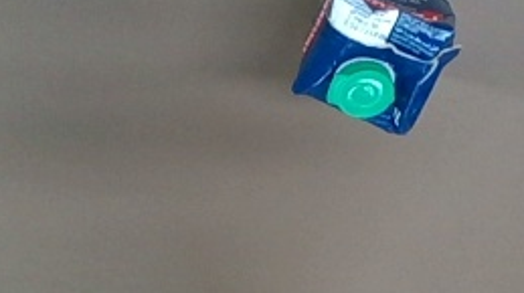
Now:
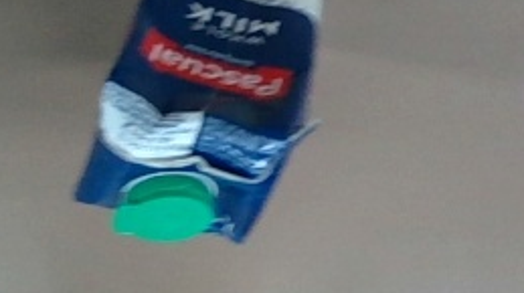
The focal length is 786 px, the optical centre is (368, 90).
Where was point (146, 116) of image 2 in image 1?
[364, 8]
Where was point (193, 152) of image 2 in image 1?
[387, 41]
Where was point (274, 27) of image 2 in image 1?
out of view
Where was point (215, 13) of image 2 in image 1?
out of view
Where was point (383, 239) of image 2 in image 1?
[469, 254]
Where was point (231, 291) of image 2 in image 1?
out of view
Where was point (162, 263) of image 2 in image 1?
[280, 270]
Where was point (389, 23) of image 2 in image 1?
[484, 54]
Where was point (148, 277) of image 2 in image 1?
[265, 284]
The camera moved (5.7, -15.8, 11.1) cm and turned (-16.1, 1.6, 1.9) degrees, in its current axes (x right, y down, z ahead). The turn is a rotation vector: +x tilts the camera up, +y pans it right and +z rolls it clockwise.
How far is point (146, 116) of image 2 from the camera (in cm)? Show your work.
Match in image 1: (364, 8)
Lens distortion: small
Corrected for the turn = (364, 8) rotated by (16.1, -1.6, -1.9) degrees = (334, -228)
Disparity in y = -228 − 116 = -344 px
Pixels from centre = -228 − 90 = -318 px
Depth = (focal length × move down − pixels from centre × move ahead) ÷ disparity = (786 × (-15.8) − (-318) × 11.1) ÷ (-344) = (-12418.8 − (-3529.8)) ÷ (-344) = -8889 ÷ (-344) = 25.8 cm
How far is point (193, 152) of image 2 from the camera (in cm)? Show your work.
Match in image 1: (387, 41)
Lens distortion: small
Corrected for the turn = (387, 41) rotated by (16.1, -1.6, -1.9) degrees = (360, -191)
Disparity in y = -191 − 152 = -343 px
Pixels from centre = -191 − 90 = -281 px
Depth = (focal length × move down − pixels from centre × move ahead) ÷ disparity = (786 × (-15.8) − (-281) × 11.1) ÷ (-343) = (-12418.8 − (-3119.1)) ÷ (-343) = -9299.7 ÷ (-343) = 27.1 cm
